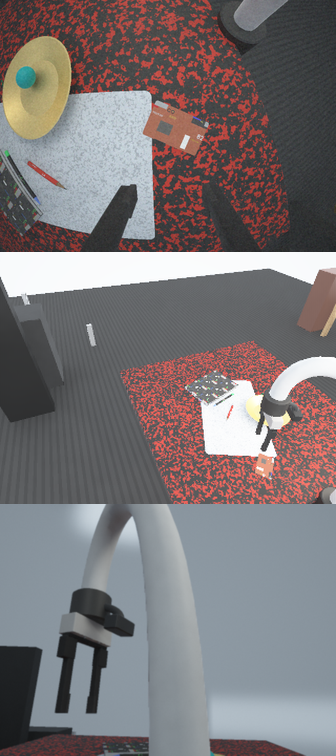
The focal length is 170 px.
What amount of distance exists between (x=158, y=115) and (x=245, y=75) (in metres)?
0.156

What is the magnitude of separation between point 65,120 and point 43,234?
28.7 centimetres

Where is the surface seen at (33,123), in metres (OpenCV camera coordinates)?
(-0.236, -0.005, 0.223)

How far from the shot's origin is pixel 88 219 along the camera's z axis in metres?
0.245

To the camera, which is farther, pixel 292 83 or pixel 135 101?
pixel 292 83

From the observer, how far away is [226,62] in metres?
0.239

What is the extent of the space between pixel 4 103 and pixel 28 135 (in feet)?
0.319

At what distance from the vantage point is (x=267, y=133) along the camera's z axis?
0.248 meters

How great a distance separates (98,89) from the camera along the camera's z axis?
234mm

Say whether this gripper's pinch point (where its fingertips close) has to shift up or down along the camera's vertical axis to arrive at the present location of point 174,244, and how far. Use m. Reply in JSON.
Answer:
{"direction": "down", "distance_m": 0.170}

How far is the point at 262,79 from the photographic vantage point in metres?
1.115

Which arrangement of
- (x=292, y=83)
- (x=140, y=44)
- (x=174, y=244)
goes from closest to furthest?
(x=140, y=44) < (x=174, y=244) < (x=292, y=83)

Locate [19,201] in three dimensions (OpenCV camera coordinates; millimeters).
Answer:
(-324, 164, 229)

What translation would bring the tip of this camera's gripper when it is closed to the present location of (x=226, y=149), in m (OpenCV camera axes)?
(0.091, -0.016, 0.121)

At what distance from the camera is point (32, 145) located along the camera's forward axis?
23.4 centimetres

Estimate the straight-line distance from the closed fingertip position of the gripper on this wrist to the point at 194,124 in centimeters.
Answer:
13.3

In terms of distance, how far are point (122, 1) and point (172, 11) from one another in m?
0.092

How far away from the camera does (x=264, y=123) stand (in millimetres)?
247

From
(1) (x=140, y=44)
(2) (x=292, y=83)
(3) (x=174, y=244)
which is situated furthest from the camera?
(2) (x=292, y=83)

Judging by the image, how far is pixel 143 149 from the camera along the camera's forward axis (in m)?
0.242

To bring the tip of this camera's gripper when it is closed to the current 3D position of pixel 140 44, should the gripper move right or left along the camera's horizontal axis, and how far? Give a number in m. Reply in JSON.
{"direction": "left", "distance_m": 0.045}

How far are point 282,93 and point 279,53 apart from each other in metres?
0.359

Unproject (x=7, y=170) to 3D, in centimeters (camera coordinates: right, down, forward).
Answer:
(-34.6, 9.5, 22.4)

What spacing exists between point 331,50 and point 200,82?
227.8cm

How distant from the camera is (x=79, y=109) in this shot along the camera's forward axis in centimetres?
23.5

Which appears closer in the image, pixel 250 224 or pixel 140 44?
pixel 140 44

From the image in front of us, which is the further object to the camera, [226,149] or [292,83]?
[292,83]
